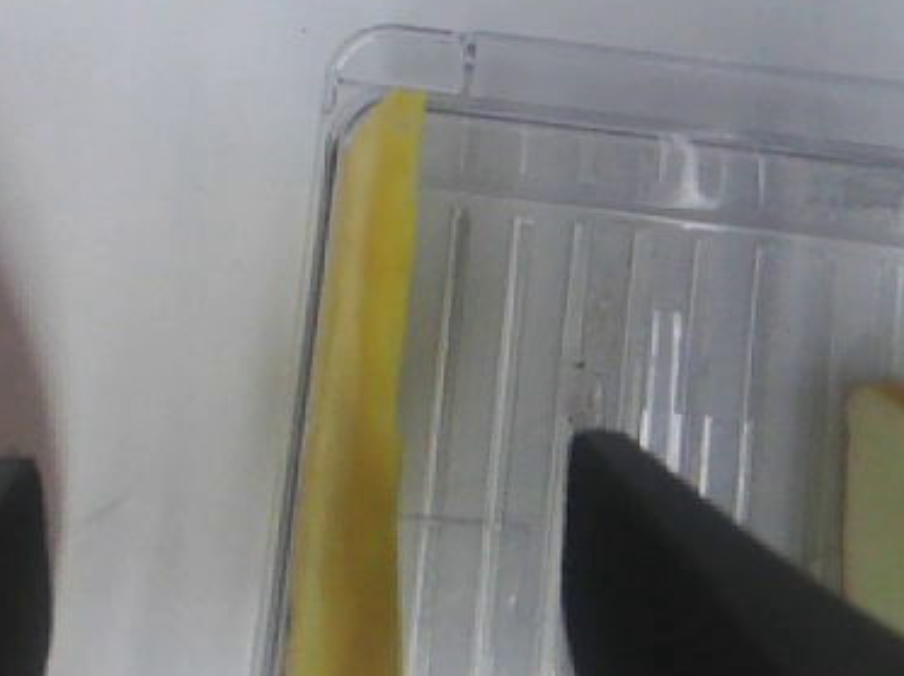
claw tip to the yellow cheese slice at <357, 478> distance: 2 centimeters
